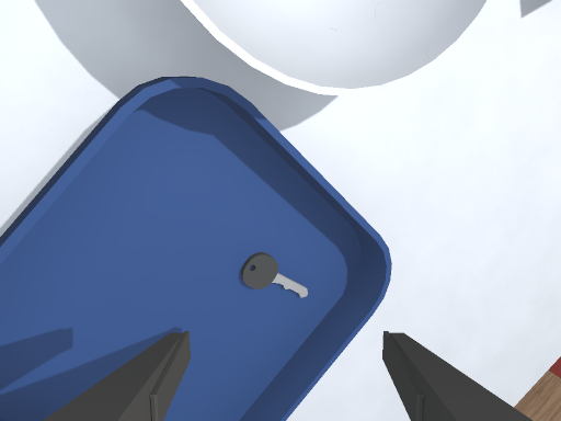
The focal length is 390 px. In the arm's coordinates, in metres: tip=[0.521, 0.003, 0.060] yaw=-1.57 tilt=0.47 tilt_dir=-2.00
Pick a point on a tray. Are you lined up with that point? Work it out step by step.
Tray: pixel (183, 261)
Where the gripper would land: (210, 236)
Offset right in the image ≈ -0.016 m
Offset up in the image ≈ -0.012 m
Image right, in the arm's axes = (cos(yaw), sin(yaw)) = (cos(-1.57), sin(-1.57)) = (0.001, -1.000)
Image up, in the arm's axes = (-sin(yaw), cos(yaw)) = (1.000, 0.001)
Move = offset right · image right + offset up · image up = -0.016 · (0.001, -1.000) + (-0.012) · (1.000, 0.001) = (-0.012, 0.016) m
New position = tip + move = (0.521, 0.003) + (-0.012, 0.016) = (0.509, 0.019) m
Distance to move = √((-0.012)² + 0.016²) = 0.02000 m
Lined up (within 0.02 m)? 0.02000 ≥ 0.02, so no
